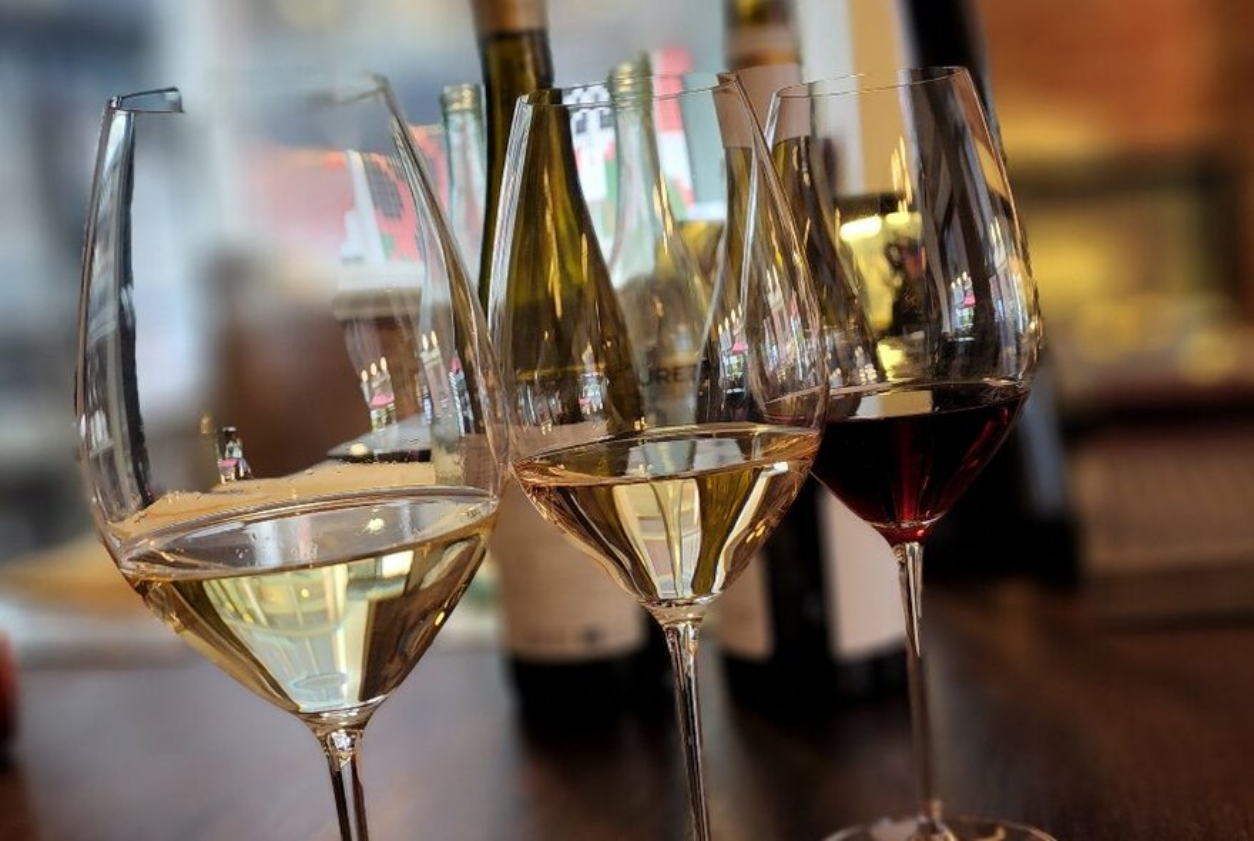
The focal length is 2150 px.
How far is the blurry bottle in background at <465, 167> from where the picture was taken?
87.5 centimeters
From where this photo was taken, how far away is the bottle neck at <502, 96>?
83.2 centimeters
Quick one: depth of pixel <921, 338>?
68.7 centimeters
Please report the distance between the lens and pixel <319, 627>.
61.9 centimeters
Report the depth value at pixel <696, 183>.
65.2 centimeters
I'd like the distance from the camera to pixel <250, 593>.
61.6 centimeters
